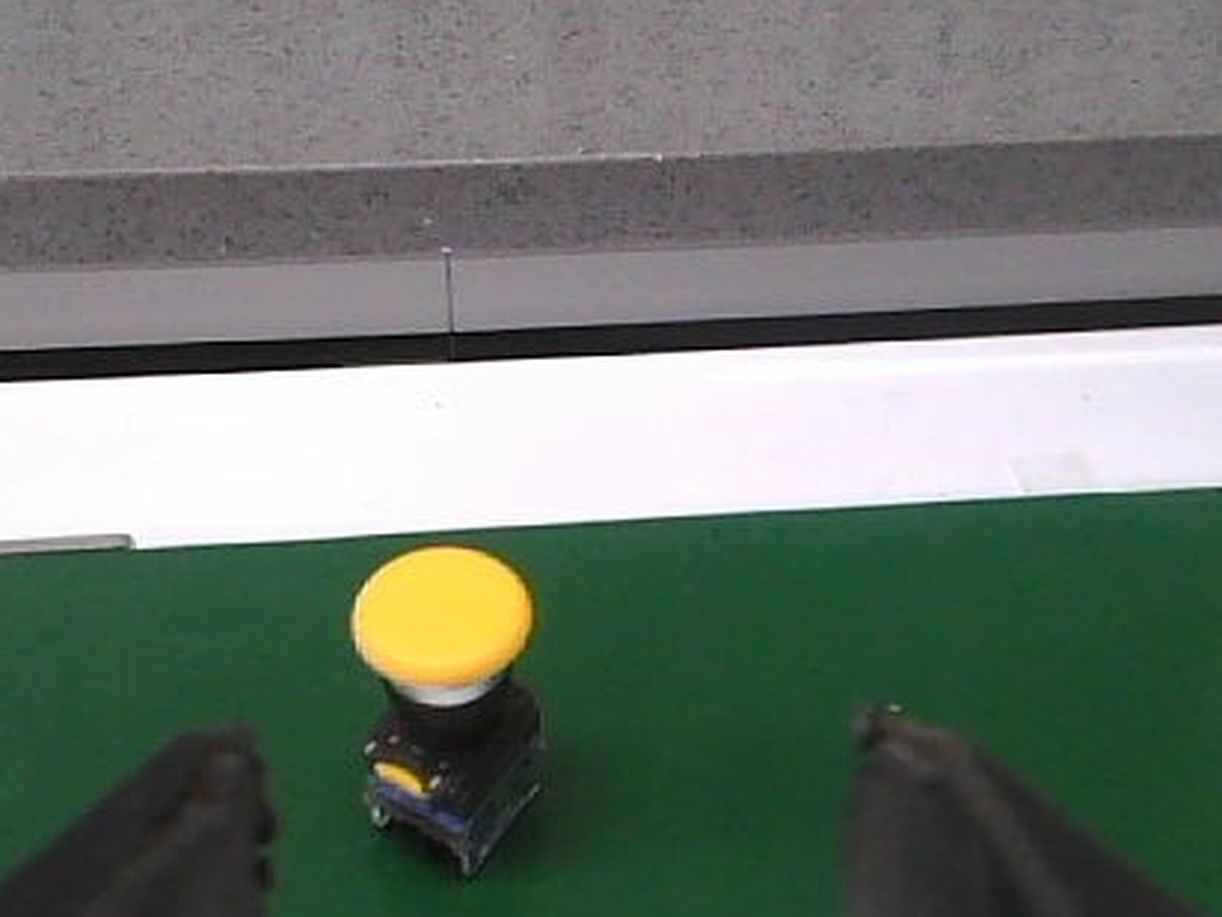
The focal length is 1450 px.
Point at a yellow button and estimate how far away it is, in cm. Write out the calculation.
Pixel: (443, 615)
Edges: (354, 617), (532, 617)
Span in pixels = 532 - 354 = 178 px
Real span ≈ 3.8 cm
Distance = focal length * real span / span in pixels = 1450 * 3.8 / 178 = 31.0 cm
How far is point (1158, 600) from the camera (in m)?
0.410
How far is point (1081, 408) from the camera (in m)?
0.575
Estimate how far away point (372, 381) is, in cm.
58.7
